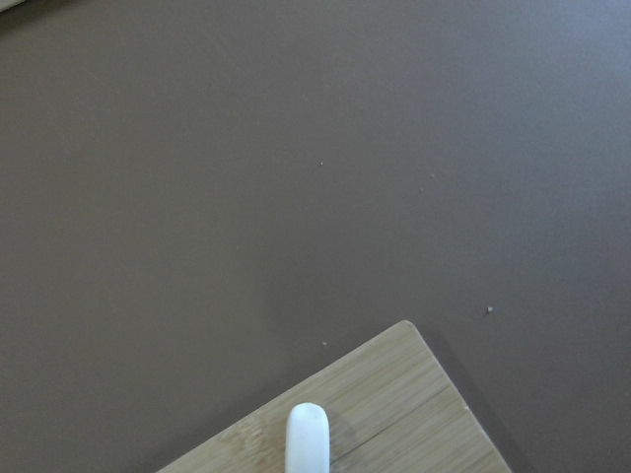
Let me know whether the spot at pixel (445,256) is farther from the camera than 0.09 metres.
Yes
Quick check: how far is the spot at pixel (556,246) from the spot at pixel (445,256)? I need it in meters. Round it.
About 0.06 metres
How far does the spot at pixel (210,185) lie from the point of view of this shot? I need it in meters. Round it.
About 0.24 metres
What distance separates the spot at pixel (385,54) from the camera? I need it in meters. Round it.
About 0.27 metres
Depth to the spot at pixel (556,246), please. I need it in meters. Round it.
About 0.24 metres
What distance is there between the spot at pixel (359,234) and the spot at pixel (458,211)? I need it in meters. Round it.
About 0.06 metres
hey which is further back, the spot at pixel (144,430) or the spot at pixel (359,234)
The spot at pixel (359,234)
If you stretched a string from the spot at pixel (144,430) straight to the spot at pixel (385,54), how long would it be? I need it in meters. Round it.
About 0.24 metres
